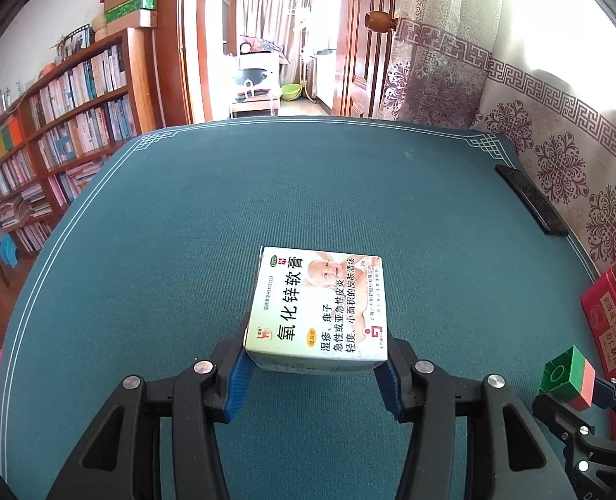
> Give me the depth of the spot at pixel (517, 194). Report lengths in m. Leave out the unit.
0.290
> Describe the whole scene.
A black two-jawed gripper with blue pads holds a small printed box above a dark teal surface with a pale line border. Shelves full of books stand on the left, and a patterned curtain hangs on the right. At the back, a doorway leads to a bright area with a chair and a green basin.
> Say the depth of the point near (315, 192). Report lengths in m. Leave out the unit.
0.255
> Distance from camera: which is greater, the spot at pixel (394, 381) or the spot at pixel (466, 262)?
spot at pixel (466, 262)
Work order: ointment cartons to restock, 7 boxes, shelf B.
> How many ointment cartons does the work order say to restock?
7 boxes
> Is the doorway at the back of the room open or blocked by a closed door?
The doorway is open, and the room beyond can be seen through it.
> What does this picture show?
A robot gripper holds a small white medicine box with Chinese writing over a dark teal surface in a home.
